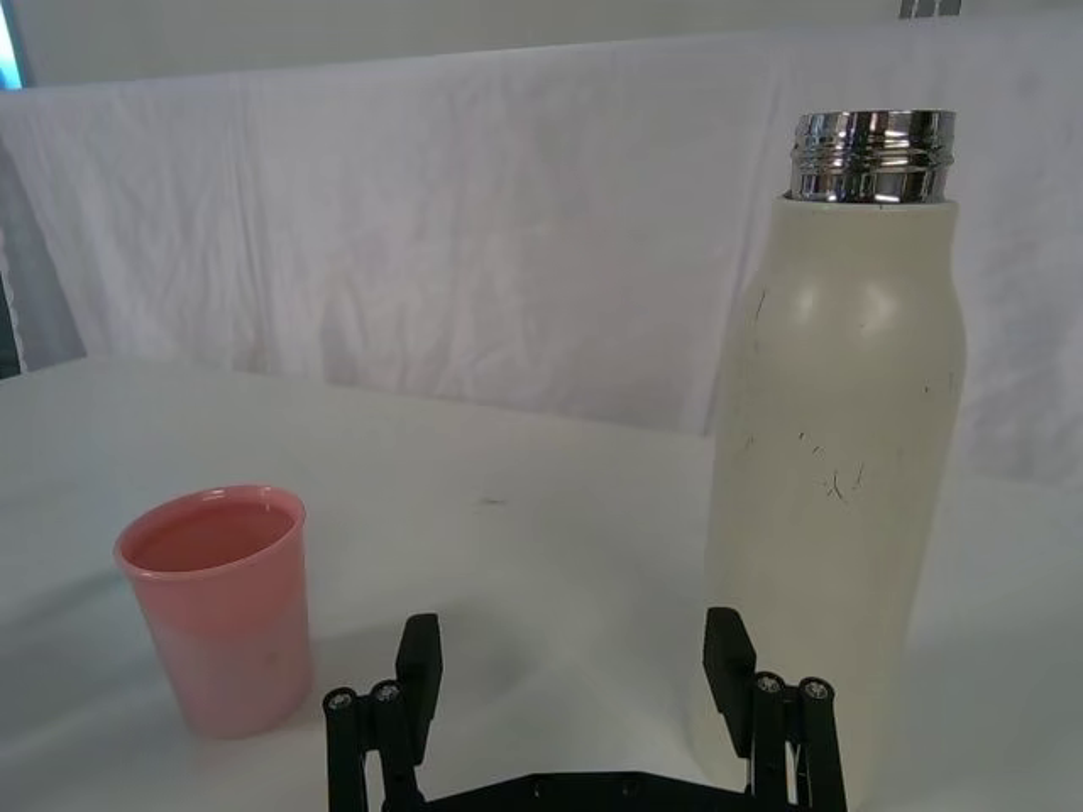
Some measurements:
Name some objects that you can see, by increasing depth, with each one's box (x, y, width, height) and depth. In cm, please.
cream metal bottle: [692, 112, 273, 697]; 17.0 cm
pink plastic cup: [115, 486, 196, 252]; 23.2 cm
white cloth: [0, 14, 1083, 468]; 59.1 cm

